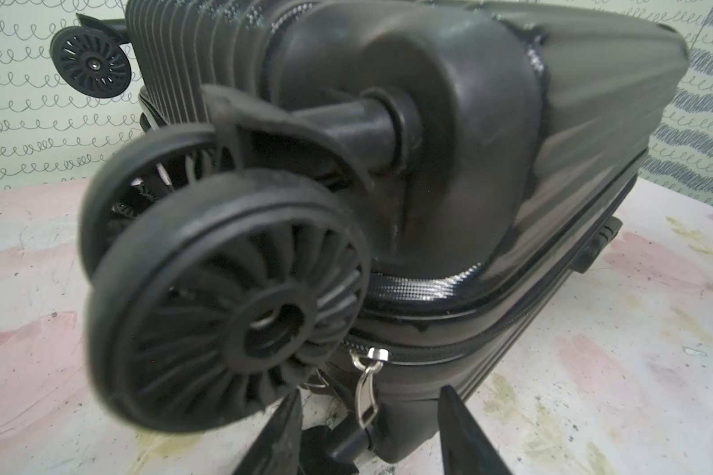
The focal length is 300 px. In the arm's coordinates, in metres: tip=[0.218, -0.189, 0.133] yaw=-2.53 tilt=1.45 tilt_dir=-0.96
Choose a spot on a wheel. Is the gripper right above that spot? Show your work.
Wheel: pixel (89, 59)
Spot straight below the gripper: below the picture
Gap right in the picture ≈ -0.235 m
Gap up in the picture ≈ 0.229 m
Picture right, in the arm's axes = (cos(yaw), sin(yaw)) = (cos(-2.53), sin(-2.53)) = (-0.819, -0.574)
Picture up, in the arm's axes = (-sin(yaw), cos(yaw)) = (0.574, -0.819)
Move = gap right · picture right + gap up · picture up = -0.235 · (-0.819, -0.574) + 0.229 · (0.574, -0.819) = (0.324, -0.053) m
Goal = tip + move = (0.218, -0.189) + (0.324, -0.053) = (0.542, -0.242) m
Distance to move = √(0.324² + (-0.053)²) = 0.328 m
Lined up (within 0.02 m)? 0.328 ≥ 0.02, so no
